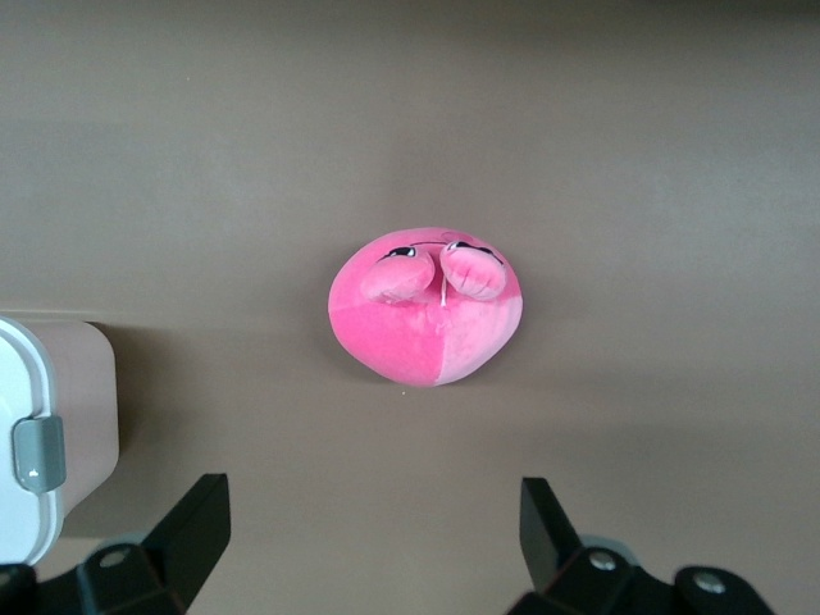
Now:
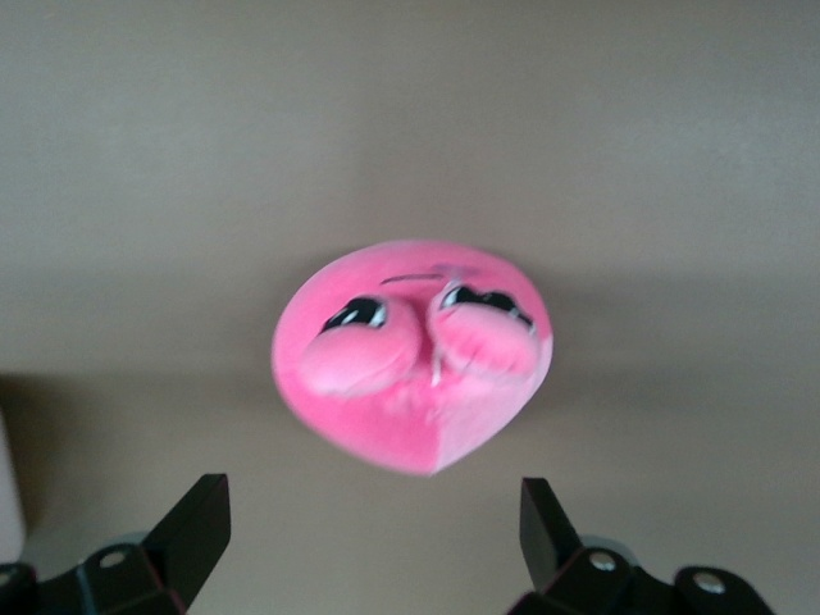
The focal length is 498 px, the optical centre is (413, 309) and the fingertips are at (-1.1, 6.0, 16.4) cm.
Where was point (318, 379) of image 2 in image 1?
[374, 287]
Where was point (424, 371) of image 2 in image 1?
[436, 296]
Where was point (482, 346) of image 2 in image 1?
[471, 267]
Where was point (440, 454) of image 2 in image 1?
[443, 358]
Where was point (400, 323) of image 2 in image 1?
[424, 256]
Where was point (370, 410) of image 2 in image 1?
[400, 326]
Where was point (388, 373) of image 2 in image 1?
[417, 281]
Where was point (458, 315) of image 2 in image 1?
[457, 252]
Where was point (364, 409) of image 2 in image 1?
[396, 325]
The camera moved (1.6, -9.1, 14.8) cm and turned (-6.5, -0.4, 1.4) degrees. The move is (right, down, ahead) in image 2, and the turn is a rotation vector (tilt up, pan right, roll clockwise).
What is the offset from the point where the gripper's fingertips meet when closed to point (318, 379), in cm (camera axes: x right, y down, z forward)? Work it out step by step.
In image 1: (374, 287)
Lens distortion: small
Corrected for the turn = (374, 287) rotated by (6.5, 0.4, -1.4) degrees = (376, 231)
Disparity in y = 231 - 379 = -148 px
Pixels from centre = 231 - 309 = -78 px
Depth = (focal length · move down - pixels from centre · move ahead) / disparity = (498 · (-9.1) - (-78) · 14.8) / (-148) = (-4531.8 - (-1154.4)) / (-148) = -3377.4 / (-148) = 22.8 cm
Right of the camera = (x - centre x) · depth / focal length = (318 - 413) · 22.8 / 498 = -4.3 cm
Down from the camera = (y - centre y) · depth / focal length = (379 - 309) · 22.8 / 498 = 3.2 cm
From the fingertips = (right, down, depth) - fingertips = (-4.3, 3.2, 22.8) - (-1.1, 6.0, 16.4) = (-3.2, -2.8, 6.4) cm
Would the fingertips close on that exact spot? no
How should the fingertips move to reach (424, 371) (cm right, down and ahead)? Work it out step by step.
In image 1: (436, 296)
Lens distortion: small
Corrected for the turn = (436, 296) rotated by (6.5, 0.4, -1.4) degrees = (439, 238)
Disparity in y = 238 - 371 = -133 px
Pixels from centre = 238 - 309 = -71 px
Depth = (focal length · move down - pixels from centre · move ahead) / disparity = (498 · (-9.1) - (-71) · 14.8) / (-133) = (-4531.8 - (-1050.8)) / (-133) = -3481 / (-133) = 26.2 cm
Right of the camera = (x - centre x) · depth / focal length = (424 - 413) · 26.2 / 498 = 0.6 cm
Down from the camera = (y - centre y) · depth / focal length = (371 - 309) · 26.2 / 498 = 3.3 cm
From the fingertips = (right, down, depth) - fingertips = (0.6, 3.3, 26.2) - (-1.1, 6.0, 16.4) = (1.7, -2.7, 9.8) cm
Would the fingertips close on that exact spot? no
